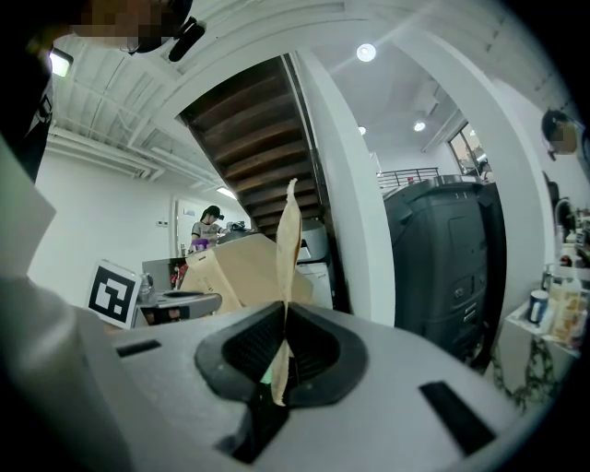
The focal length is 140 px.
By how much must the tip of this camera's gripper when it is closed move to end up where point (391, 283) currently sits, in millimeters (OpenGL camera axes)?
(366, -115, -304)

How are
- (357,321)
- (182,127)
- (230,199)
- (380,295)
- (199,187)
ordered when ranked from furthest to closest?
(230,199) → (199,187) → (182,127) → (380,295) → (357,321)

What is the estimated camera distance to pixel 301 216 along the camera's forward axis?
2317 mm

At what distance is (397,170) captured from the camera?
4.648 meters

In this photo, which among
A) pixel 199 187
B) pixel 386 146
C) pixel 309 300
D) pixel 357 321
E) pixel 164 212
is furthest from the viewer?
pixel 386 146

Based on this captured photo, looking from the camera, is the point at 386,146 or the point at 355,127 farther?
the point at 386,146

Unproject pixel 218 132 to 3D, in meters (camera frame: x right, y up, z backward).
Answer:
(-0.792, 1.173, -1.269)

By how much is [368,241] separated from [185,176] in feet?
10.395

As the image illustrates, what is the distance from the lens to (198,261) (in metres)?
0.205

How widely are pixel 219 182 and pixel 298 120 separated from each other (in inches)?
77.24

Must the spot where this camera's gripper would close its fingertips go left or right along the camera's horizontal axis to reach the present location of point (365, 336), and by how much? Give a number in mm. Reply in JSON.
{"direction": "right", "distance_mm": 48}

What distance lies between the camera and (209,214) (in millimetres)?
1629

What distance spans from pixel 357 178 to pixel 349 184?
0.067 m

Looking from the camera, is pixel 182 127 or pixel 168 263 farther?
pixel 182 127

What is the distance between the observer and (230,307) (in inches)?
8.78

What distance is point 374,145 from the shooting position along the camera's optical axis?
461.9 centimetres

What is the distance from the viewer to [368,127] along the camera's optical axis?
3.888 meters

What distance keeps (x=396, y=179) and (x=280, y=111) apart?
19.133 feet

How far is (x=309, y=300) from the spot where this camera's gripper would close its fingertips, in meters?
0.590

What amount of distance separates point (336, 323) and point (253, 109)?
1805mm

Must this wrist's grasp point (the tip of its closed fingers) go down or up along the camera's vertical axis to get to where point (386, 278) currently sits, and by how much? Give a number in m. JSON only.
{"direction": "down", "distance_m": 0.098}

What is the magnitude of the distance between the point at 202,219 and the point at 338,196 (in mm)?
1625

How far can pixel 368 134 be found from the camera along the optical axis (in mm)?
4237

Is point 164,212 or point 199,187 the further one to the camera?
point 199,187

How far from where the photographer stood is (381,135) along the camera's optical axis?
13.962 feet

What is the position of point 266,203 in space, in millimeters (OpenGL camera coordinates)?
(-365, 536, -2258)

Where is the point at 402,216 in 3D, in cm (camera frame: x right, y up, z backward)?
(49.6, 8.5, -50.8)
